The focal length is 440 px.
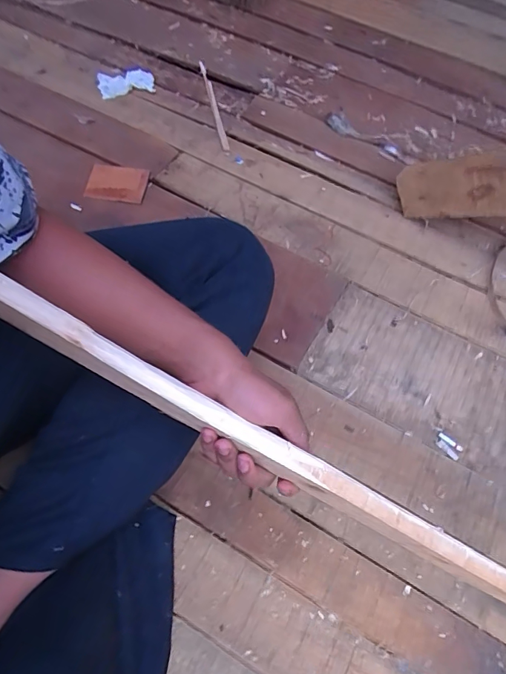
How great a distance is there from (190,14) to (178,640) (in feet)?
4.35

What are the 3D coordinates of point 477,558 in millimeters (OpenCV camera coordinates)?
(195, 193, 379)

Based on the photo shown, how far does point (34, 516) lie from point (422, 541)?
0.35 metres

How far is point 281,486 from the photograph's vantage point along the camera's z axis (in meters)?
0.38

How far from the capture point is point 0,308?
1.082ft

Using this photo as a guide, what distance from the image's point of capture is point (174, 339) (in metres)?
0.38

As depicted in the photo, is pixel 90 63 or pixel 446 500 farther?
pixel 90 63

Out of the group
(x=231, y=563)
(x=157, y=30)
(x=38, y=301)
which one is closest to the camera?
(x=38, y=301)

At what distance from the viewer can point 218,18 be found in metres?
1.13

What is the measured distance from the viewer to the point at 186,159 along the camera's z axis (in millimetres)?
867

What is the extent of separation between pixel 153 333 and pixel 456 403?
1.514 ft

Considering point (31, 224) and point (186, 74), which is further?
point (186, 74)

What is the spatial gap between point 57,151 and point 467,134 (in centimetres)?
88.7

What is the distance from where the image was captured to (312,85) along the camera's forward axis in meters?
1.00

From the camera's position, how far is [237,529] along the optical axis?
0.52 meters

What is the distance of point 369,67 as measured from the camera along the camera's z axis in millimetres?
1075

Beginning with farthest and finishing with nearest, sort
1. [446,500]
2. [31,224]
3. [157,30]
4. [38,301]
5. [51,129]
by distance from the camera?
1. [157,30]
2. [51,129]
3. [446,500]
4. [31,224]
5. [38,301]

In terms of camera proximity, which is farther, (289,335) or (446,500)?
(289,335)

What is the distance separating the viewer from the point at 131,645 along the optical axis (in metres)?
0.40

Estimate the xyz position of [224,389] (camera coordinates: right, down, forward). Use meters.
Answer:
(-0.023, 0.043, 0.357)

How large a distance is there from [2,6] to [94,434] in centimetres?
128.6

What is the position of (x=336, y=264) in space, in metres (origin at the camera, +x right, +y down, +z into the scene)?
(0.144, -0.125, 0.750)

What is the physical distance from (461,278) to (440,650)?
54.5cm
